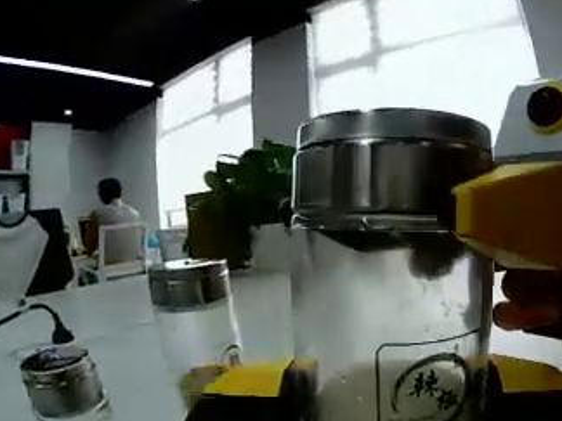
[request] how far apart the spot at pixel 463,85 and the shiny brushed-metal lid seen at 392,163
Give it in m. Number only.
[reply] 2.492
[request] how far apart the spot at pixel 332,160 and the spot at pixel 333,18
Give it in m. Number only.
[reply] 3.124
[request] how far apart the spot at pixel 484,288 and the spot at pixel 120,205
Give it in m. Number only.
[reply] 2.907
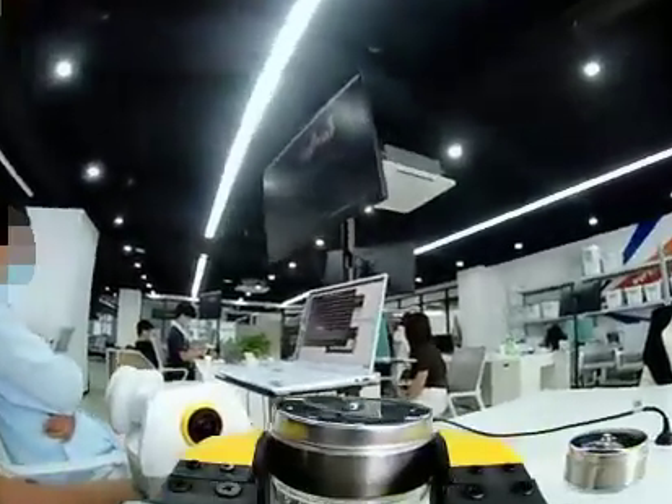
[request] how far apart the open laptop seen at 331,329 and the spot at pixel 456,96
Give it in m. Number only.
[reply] 2.692
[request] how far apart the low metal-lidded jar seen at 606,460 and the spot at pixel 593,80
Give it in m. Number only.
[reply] 3.333
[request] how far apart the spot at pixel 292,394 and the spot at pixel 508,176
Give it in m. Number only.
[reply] 4.128
